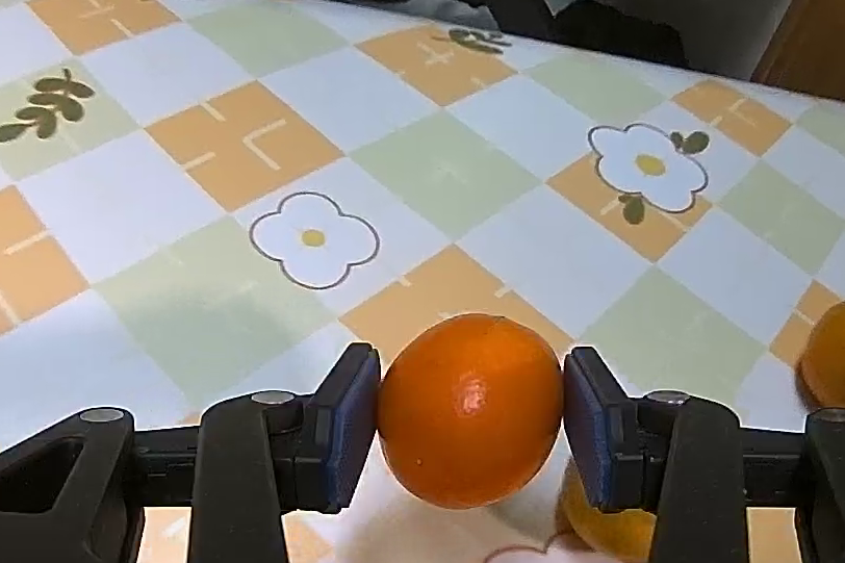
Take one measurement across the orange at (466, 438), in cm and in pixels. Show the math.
Actual span ≈ 3.8 cm
Endpoints: (461, 509), (476, 312)
Span in pixels = √((476 - 461)² + (509 - 312)²) = 198 px
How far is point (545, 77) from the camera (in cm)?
37.3
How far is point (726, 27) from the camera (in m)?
1.140
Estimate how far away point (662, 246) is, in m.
0.306
